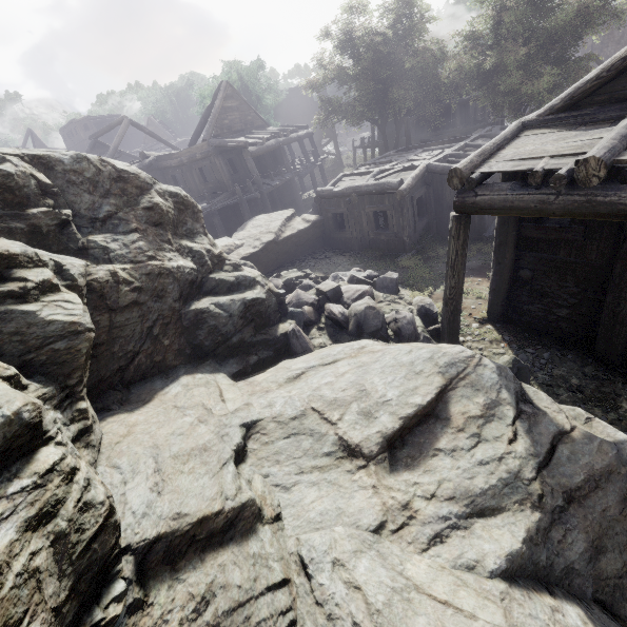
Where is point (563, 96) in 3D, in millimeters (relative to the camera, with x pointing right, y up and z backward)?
(4887, 4249, -6420)

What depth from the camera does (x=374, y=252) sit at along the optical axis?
15.4 metres

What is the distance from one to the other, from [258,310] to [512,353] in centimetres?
632

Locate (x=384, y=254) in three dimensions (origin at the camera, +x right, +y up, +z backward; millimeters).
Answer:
(3220, 2694, -15182)

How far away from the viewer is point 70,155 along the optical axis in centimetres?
621

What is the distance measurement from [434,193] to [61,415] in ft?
50.0

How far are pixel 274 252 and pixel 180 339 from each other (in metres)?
9.00

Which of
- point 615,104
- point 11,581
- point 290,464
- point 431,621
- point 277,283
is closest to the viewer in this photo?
point 11,581

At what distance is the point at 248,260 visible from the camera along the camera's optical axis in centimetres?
1419

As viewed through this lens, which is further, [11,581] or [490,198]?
[490,198]

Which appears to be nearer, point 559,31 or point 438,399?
point 438,399

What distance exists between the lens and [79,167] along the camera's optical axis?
6255 millimetres

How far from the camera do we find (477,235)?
14.4 meters

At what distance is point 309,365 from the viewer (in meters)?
6.87

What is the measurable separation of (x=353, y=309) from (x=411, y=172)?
8.90 meters

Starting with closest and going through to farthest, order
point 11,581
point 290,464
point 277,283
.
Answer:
point 11,581 → point 290,464 → point 277,283

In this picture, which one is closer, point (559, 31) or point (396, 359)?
point (396, 359)

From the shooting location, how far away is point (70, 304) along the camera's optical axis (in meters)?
4.17

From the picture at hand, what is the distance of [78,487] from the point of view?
291cm

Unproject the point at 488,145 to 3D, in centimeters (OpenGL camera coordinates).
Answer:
(359, 344, -678)

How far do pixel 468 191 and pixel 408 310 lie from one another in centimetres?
401

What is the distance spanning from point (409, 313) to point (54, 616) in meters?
8.02

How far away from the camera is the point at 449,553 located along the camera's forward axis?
156 inches
